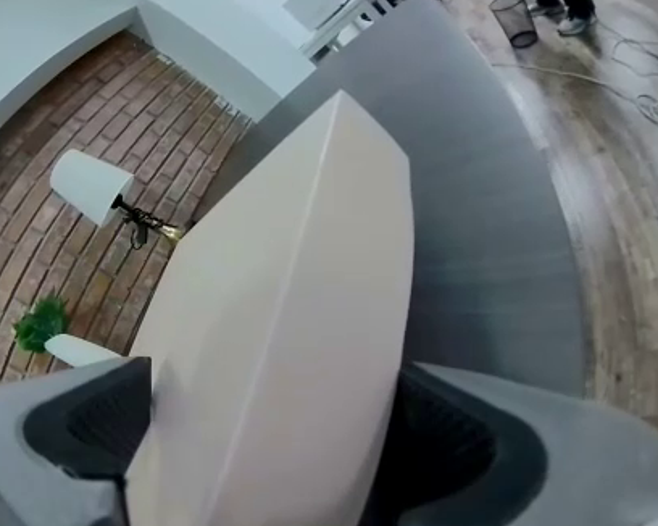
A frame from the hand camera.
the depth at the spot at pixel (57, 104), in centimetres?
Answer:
roughly 36.8 cm
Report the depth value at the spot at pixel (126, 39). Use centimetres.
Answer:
roughly 52.2 cm
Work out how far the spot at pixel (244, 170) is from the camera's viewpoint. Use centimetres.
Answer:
roughly 52.2 cm
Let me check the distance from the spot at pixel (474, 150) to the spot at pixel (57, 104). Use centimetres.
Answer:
roughly 105.5 cm
